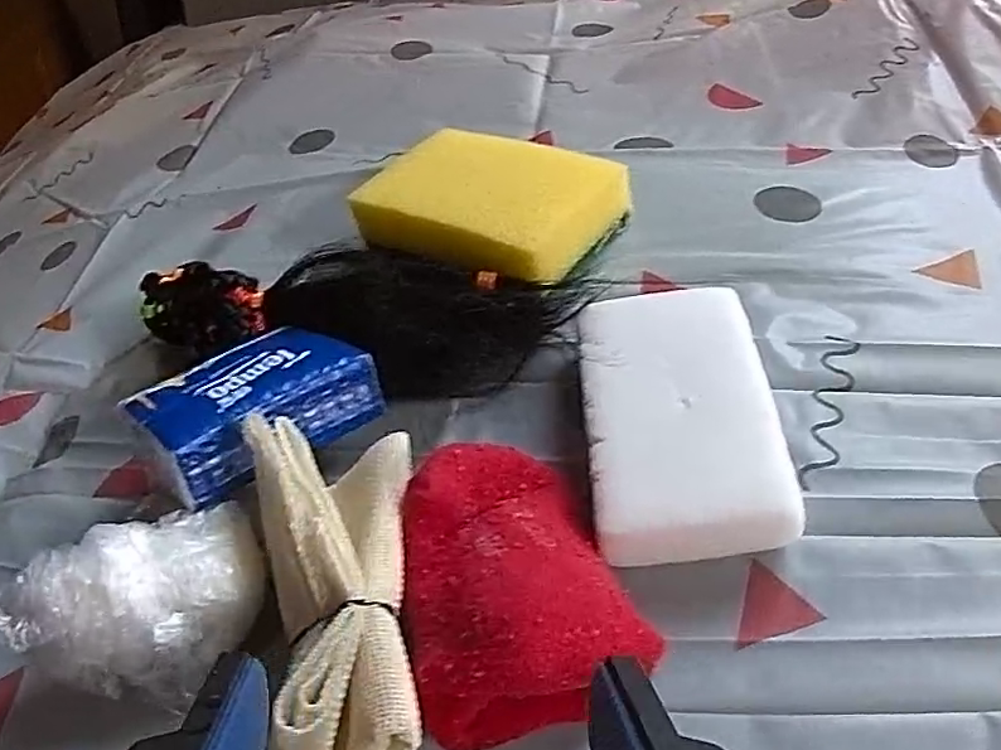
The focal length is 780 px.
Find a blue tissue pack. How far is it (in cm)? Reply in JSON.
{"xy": [293, 375], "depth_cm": 24.5}
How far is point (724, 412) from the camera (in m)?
0.212
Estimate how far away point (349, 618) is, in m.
0.177
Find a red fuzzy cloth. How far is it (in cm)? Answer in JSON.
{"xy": [509, 601], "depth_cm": 17.4}
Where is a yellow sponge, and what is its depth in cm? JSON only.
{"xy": [525, 209], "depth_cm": 28.5}
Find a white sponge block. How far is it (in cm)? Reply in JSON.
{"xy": [692, 470], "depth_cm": 20.3}
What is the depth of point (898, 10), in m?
0.353
